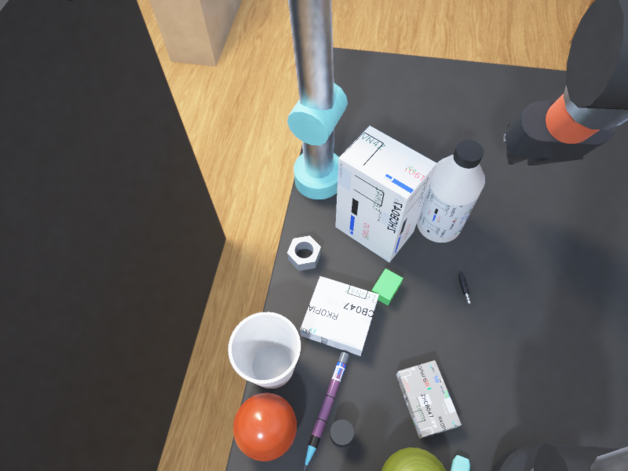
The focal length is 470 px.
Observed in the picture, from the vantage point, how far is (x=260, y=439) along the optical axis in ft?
1.51

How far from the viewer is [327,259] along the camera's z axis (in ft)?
2.05

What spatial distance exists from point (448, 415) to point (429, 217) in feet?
0.78

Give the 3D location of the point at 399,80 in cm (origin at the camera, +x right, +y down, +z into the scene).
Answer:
(14.3, -26.1, 78.6)

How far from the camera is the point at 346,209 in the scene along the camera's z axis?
59.2 centimetres

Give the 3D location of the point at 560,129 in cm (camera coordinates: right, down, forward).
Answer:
(22.8, -9.8, 43.2)

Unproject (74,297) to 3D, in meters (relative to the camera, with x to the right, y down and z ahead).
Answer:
(-0.393, 0.102, 0.768)

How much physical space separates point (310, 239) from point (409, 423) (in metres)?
0.25

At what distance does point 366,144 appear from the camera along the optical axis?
0.53 meters

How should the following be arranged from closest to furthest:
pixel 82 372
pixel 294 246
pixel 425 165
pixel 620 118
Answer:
1. pixel 620 118
2. pixel 425 165
3. pixel 294 246
4. pixel 82 372

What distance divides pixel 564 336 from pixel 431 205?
22.6 centimetres

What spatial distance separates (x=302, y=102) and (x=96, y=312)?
0.57 metres

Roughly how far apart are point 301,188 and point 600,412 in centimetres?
45.2

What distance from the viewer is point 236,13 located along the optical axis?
7.119 feet

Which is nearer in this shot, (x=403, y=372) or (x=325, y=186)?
(x=403, y=372)

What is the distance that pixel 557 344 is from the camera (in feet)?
1.85

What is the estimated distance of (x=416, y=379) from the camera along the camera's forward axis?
527 millimetres

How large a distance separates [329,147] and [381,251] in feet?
0.49

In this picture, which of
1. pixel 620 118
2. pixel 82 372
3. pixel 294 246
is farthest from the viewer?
pixel 82 372

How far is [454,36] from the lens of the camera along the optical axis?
2.07 metres

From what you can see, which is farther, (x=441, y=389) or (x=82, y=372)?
(x=82, y=372)

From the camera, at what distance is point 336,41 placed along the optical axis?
81.46 inches

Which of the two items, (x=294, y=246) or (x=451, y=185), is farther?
(x=294, y=246)
